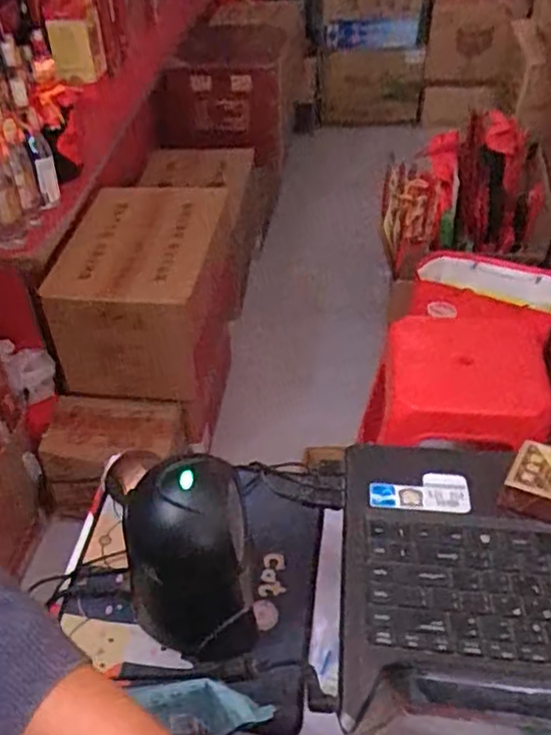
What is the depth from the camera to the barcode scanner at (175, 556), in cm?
49.7
